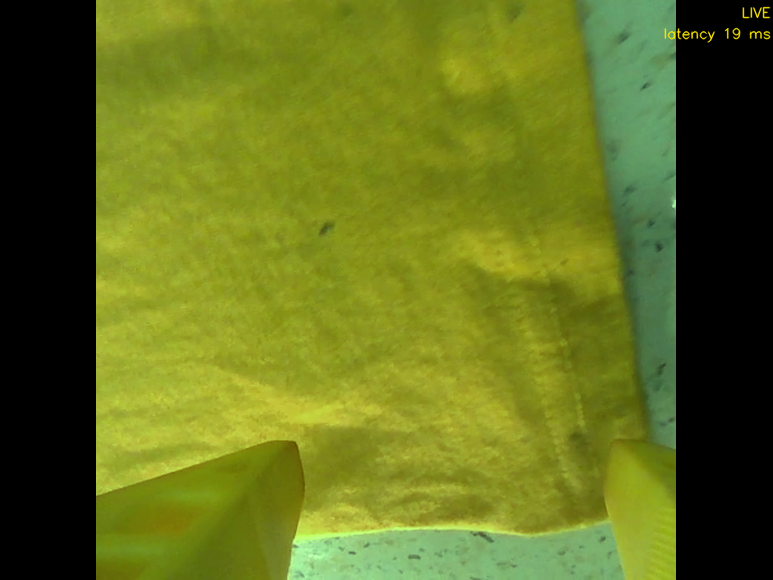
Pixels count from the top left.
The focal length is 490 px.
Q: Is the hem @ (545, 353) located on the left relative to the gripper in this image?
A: no
